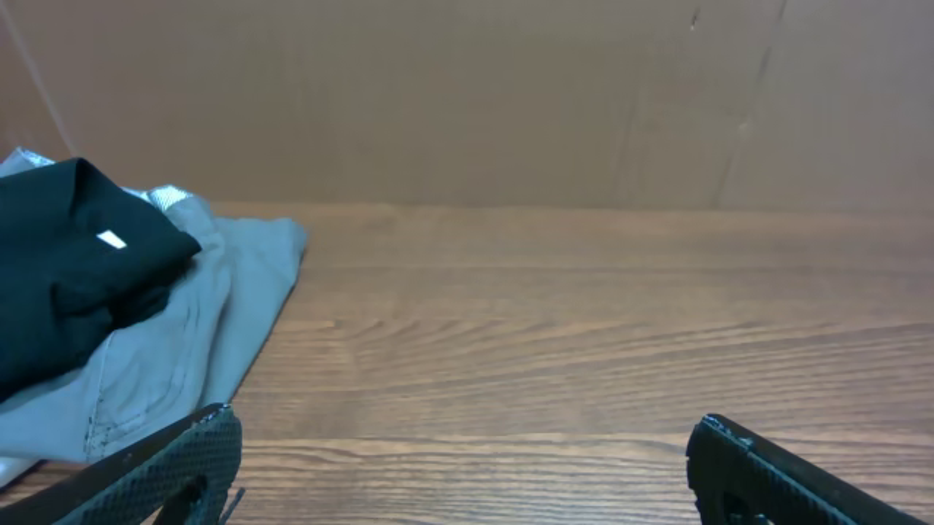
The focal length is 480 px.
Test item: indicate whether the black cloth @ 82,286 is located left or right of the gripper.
left
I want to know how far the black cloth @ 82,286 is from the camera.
28 cm
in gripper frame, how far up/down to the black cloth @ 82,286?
down by 6 cm
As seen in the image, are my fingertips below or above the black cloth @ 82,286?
below
